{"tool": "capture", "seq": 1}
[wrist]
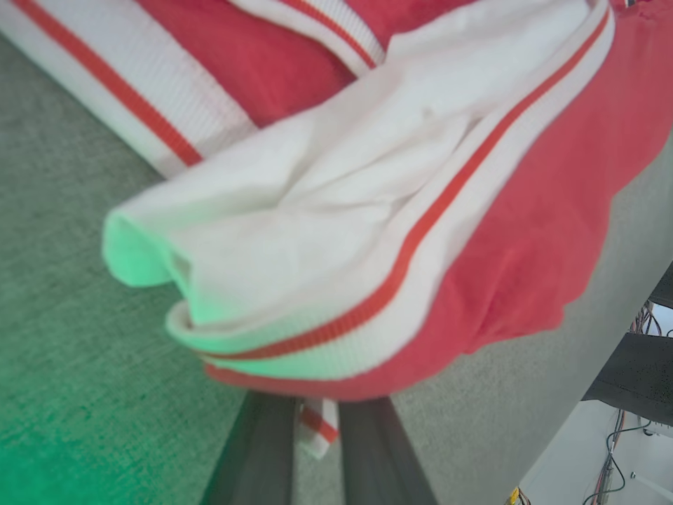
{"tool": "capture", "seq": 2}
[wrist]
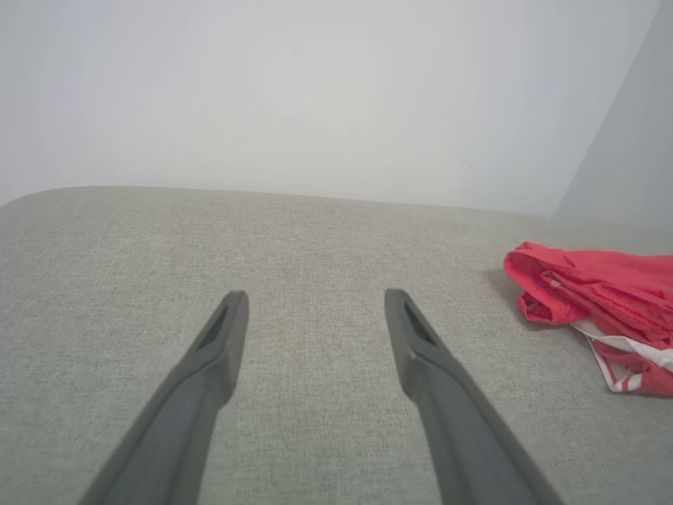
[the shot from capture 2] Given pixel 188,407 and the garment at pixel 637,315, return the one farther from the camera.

garment at pixel 637,315

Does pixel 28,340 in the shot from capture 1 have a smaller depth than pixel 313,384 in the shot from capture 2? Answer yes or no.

yes

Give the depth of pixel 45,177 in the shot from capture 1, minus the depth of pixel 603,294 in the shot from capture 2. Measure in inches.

-8.5

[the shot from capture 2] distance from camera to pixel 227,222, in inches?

14.7

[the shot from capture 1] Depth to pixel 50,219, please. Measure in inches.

2.4

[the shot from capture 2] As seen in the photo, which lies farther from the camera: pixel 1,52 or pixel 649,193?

pixel 649,193

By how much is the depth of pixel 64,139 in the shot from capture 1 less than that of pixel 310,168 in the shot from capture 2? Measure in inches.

23.6

